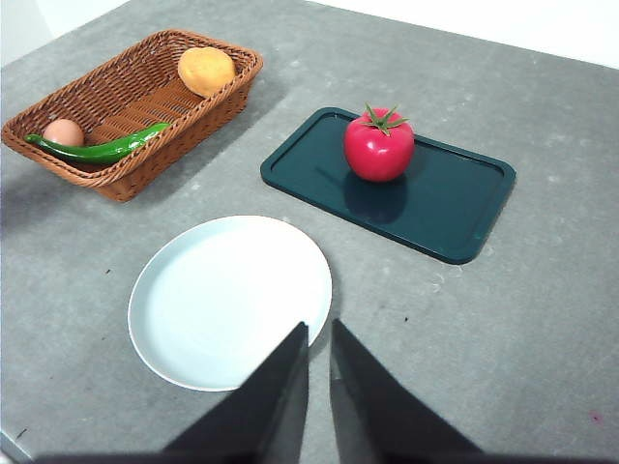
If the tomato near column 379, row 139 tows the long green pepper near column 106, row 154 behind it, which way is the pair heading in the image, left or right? right
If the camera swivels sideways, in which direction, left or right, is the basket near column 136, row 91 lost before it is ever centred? right
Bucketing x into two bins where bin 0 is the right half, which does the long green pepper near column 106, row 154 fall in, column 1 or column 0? column 1
